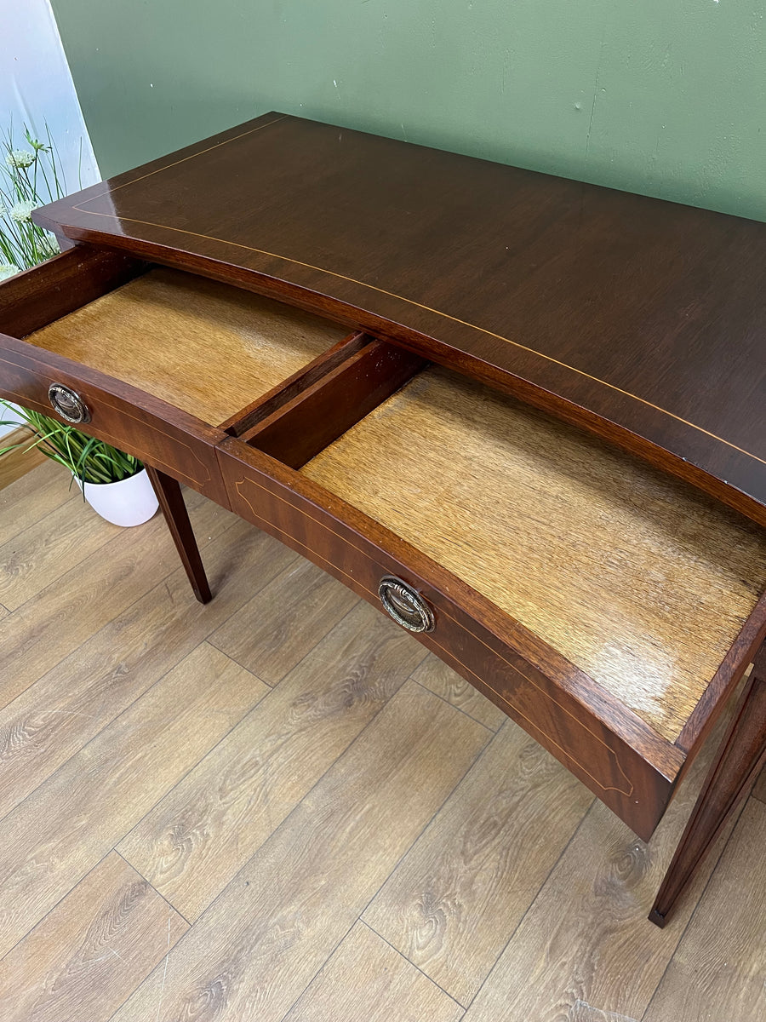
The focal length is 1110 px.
I'm wondering whether the square table leg near 180,531 is less wide than 0.05 m. Yep
Please report the distance between the lens and the white ceramic plant pot. (in meters) A rough figure will do. 2.2 m
